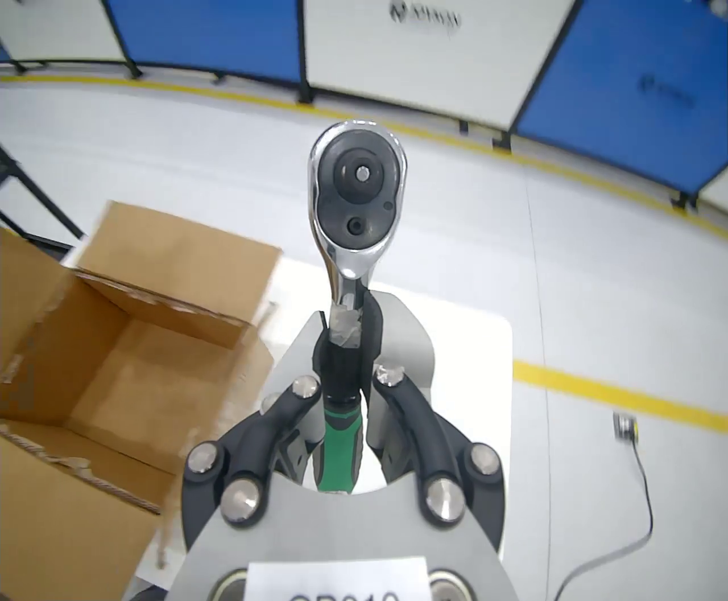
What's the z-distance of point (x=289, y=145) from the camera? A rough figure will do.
173 centimeters.

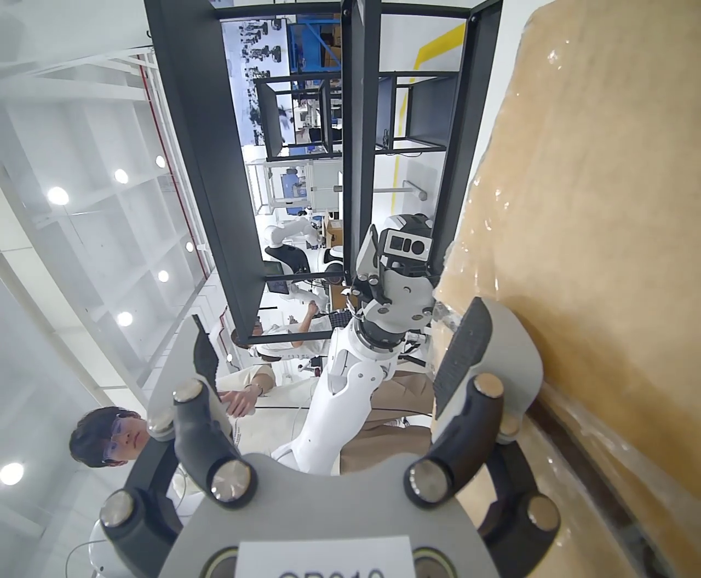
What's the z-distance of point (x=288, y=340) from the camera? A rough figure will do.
74 centimeters.

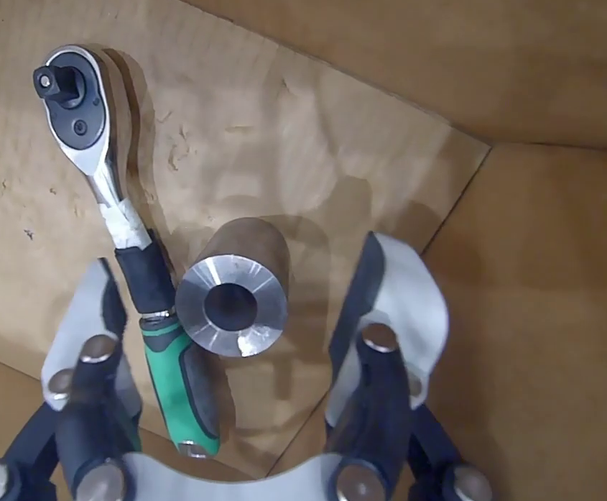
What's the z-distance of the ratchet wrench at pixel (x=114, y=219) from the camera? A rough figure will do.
13 centimeters.

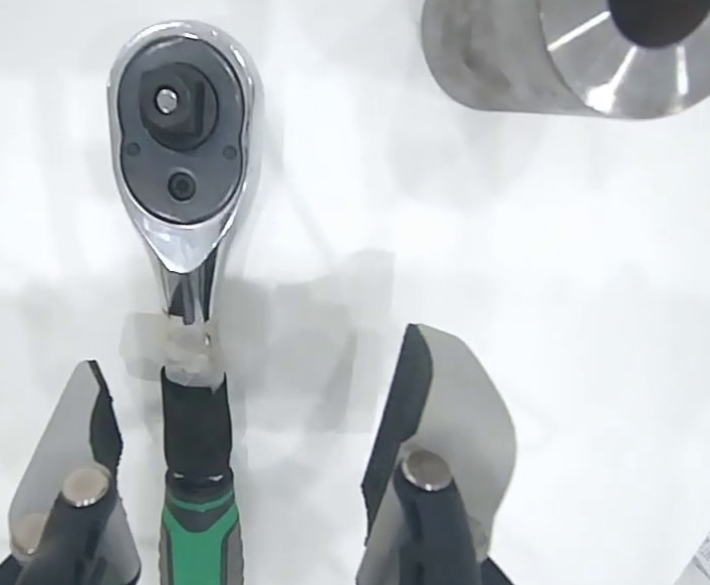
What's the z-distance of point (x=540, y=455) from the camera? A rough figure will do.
18 centimeters.

